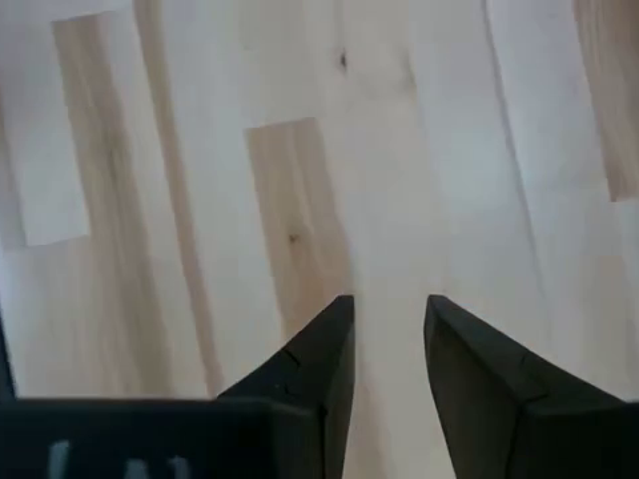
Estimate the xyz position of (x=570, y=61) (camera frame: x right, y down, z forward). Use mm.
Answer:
(128, -90, 212)

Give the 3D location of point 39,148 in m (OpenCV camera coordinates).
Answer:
(-0.143, -0.047, 0.233)

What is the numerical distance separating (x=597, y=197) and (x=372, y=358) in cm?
14.1

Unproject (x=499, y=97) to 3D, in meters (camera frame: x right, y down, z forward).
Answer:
(0.092, -0.072, 0.215)

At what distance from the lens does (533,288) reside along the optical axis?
21.2 cm

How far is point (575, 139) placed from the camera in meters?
0.211

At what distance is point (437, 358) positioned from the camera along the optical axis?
92mm

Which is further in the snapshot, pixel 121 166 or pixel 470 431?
pixel 121 166

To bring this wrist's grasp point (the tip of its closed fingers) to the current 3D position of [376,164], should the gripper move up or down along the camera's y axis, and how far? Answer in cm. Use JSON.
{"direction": "up", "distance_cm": 5.8}

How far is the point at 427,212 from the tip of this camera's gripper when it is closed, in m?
0.120

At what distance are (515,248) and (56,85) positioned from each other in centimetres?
24.9

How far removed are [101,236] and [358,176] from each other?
0.135m

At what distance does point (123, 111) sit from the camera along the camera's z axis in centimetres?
23.0

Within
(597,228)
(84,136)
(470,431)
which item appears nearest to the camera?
(470,431)

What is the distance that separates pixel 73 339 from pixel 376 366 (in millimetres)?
156

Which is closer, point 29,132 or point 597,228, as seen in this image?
point 597,228

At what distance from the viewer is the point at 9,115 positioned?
0.235 metres

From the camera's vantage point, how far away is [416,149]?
0.218 meters

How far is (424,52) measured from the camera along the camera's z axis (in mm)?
218

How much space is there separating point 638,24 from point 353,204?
172mm

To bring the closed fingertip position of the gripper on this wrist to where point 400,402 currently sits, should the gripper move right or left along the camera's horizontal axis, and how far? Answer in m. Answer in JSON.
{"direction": "right", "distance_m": 0.023}

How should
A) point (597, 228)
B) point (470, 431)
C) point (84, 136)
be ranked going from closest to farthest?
point (470, 431)
point (597, 228)
point (84, 136)

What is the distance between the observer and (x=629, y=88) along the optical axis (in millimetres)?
209

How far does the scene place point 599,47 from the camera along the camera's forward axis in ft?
0.691

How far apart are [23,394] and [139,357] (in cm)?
6.4

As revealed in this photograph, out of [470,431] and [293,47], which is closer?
[470,431]

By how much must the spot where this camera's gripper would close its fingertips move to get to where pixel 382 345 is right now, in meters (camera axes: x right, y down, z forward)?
(0.014, 0.034, 0.110)
